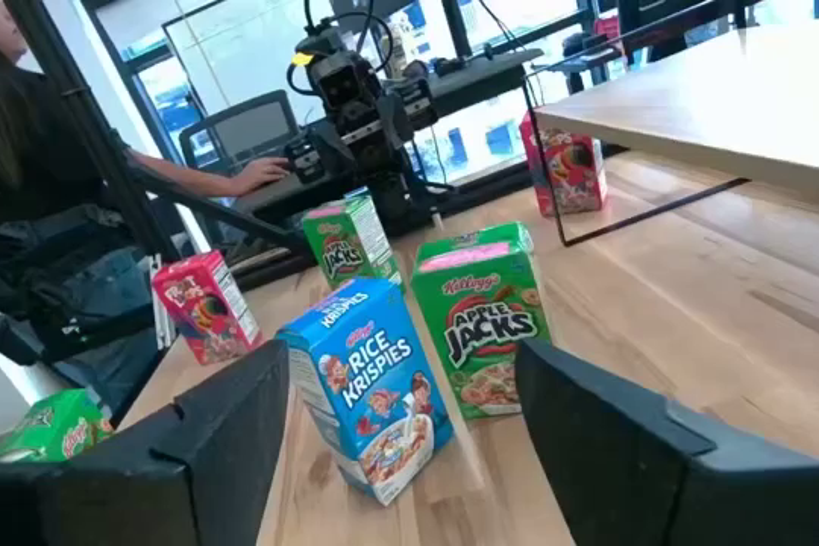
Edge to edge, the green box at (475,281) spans 70 millimeters.
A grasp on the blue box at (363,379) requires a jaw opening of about 80 millimeters.
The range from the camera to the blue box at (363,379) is 287 millimeters.
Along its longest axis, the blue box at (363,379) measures 133 millimeters.
